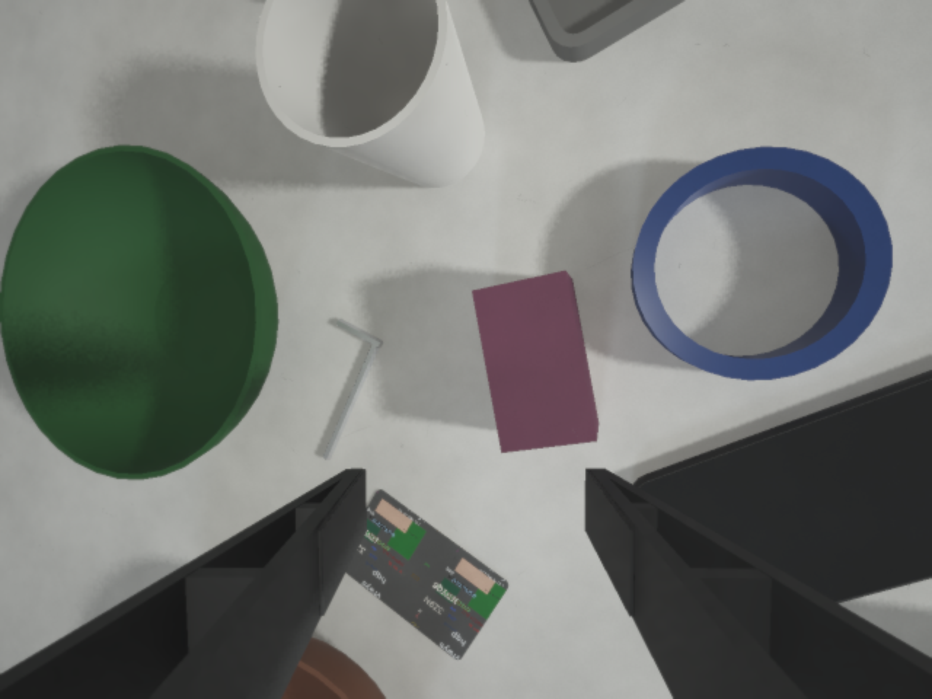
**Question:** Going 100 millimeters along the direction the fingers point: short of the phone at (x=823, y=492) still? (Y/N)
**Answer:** N.

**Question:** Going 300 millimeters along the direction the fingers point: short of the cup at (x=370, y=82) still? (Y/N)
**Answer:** N.

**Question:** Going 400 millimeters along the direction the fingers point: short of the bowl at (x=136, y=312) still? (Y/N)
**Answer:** N.

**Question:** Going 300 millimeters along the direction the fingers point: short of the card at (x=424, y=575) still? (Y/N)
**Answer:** N.

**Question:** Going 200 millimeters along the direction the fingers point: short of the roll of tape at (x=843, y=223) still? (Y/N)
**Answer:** N.

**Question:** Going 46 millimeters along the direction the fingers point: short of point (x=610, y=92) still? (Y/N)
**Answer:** Y.

